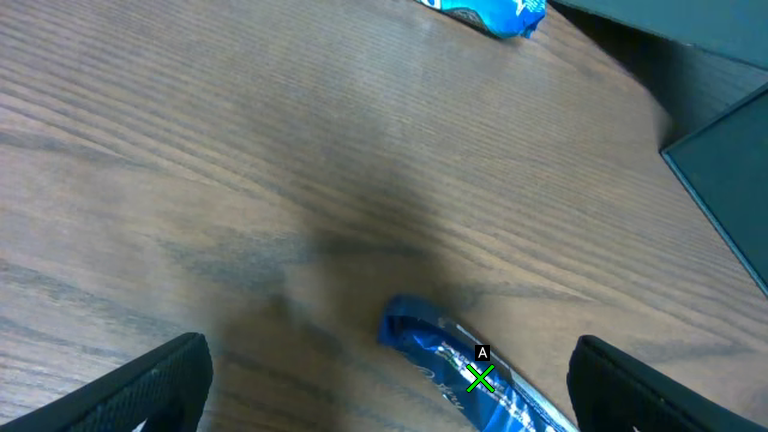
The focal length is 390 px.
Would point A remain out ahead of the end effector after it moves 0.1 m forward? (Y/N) N
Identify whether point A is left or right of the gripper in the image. right
